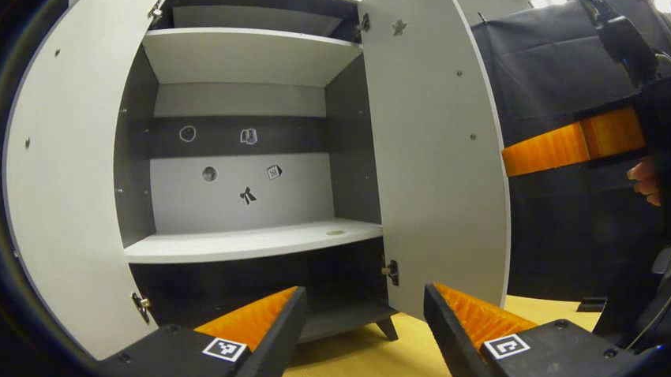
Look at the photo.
Depth check: is the grey cabinet at column 245, row 80 in front of pixel column 415, row 296 from the camera's point of view?
a: No
b: Yes
a
If you measured from the camera, how much farther would pixel column 511, row 71 be than pixel column 294, row 96?
a: 8.4 centimeters
b: 5.4 centimeters
c: 20.4 centimeters
d: 13.1 centimeters
d
What's the distance from my viewpoint to pixel column 275, row 222?
a: 66.3 centimeters
b: 142.3 centimeters
a
What's the spatial distance between the grey cabinet at column 245, row 80 and pixel column 294, row 96?
a: 26.8 centimeters
b: 46.3 centimeters
c: 9.0 centimeters
d: 15.5 centimeters
d
what is distance between pixel column 555, row 284 and pixel column 415, row 296
a: 24.8 centimeters
b: 165.5 centimeters
c: 87.9 centimeters
d: 46.7 centimeters
c
what is distance between pixel column 511, row 71 and pixel column 275, row 222
a: 119.0 centimeters
b: 59.2 centimeters
a
